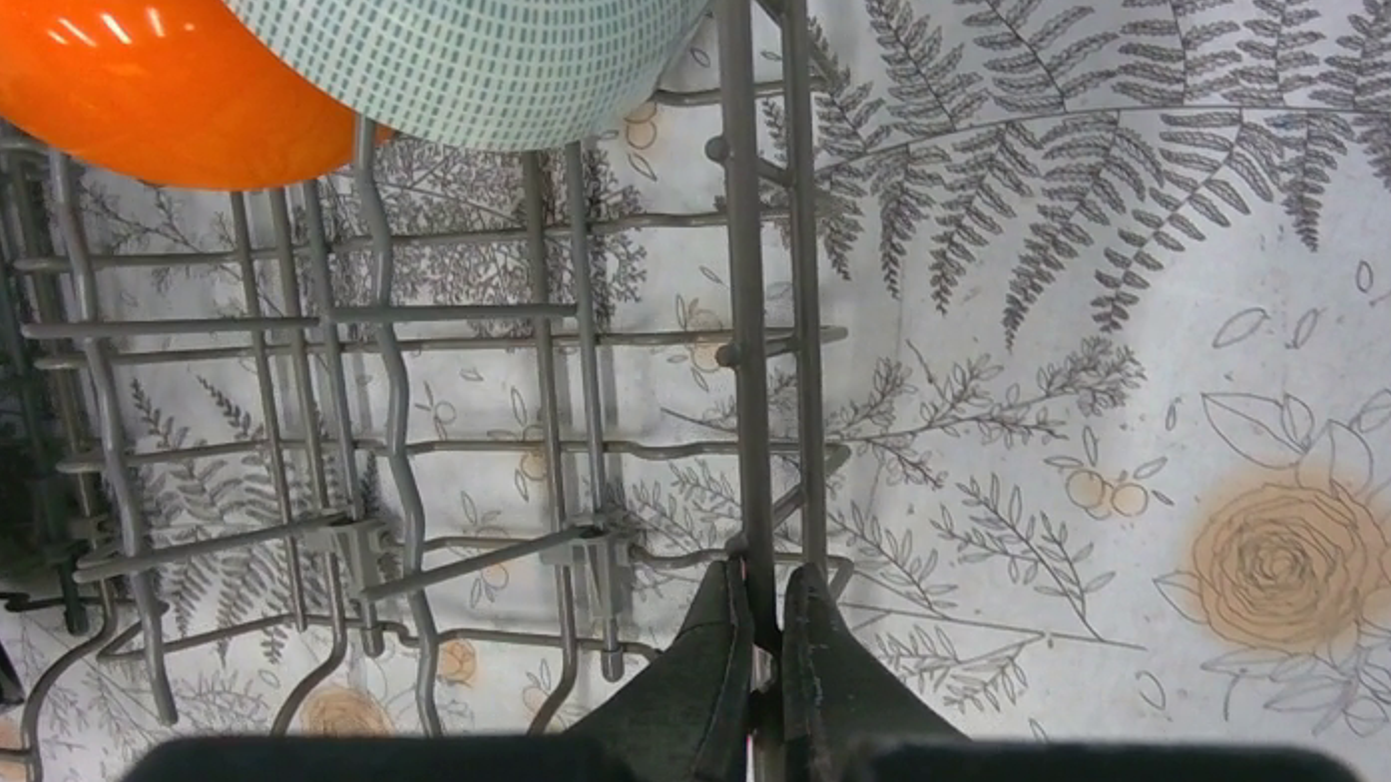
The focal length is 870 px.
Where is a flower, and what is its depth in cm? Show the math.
Location: (1292, 541)
Endpoints: (1281, 648), (1293, 487)
Span in the image = sqrt((1293 - 1281)^2 + (648 - 487)^2) = 161 px
Real span: about 3.9 cm
Depth = focal length * real span / span in the image = 870 * 3.9 / 161 = 21.1 cm
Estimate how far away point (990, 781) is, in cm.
3.2
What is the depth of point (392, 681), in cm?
28.2
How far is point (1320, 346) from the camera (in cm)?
19.1
